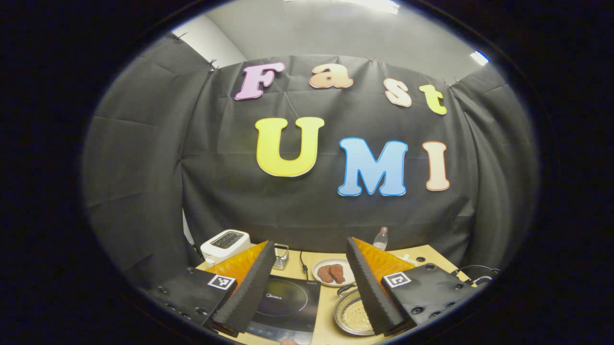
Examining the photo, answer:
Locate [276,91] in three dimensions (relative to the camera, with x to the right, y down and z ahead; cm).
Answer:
(-17.6, -55.1, 76.7)

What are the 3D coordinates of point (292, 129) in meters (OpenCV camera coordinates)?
(-0.070, -0.254, 0.742)

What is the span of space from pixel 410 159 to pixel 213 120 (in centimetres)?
116.6

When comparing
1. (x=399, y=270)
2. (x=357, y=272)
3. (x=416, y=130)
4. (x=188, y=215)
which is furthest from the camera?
(x=188, y=215)

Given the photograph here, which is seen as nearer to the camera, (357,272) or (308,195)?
(357,272)

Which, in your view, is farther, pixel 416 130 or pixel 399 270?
pixel 416 130

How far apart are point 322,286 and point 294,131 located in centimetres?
81.2

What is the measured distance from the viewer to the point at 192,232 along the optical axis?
78.1cm

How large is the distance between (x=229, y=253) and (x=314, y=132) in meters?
0.700

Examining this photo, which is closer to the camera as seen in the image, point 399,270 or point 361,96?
point 399,270

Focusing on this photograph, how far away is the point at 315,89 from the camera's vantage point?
2.415 ft

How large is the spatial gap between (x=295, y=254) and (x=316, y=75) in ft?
3.844

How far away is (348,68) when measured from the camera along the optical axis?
73.5 centimetres

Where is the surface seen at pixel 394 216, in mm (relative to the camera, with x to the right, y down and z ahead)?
(460, 255, 681)

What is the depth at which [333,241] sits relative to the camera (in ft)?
2.426

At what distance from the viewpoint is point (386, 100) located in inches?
26.89

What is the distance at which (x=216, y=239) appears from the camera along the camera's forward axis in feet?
1.637

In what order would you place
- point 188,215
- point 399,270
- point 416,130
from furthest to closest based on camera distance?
point 188,215 > point 416,130 > point 399,270

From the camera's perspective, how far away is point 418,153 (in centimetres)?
66.5

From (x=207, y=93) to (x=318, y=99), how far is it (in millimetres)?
799

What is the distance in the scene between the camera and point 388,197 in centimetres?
69.2

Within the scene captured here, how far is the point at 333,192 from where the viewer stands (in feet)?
2.391

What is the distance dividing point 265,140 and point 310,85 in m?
0.453
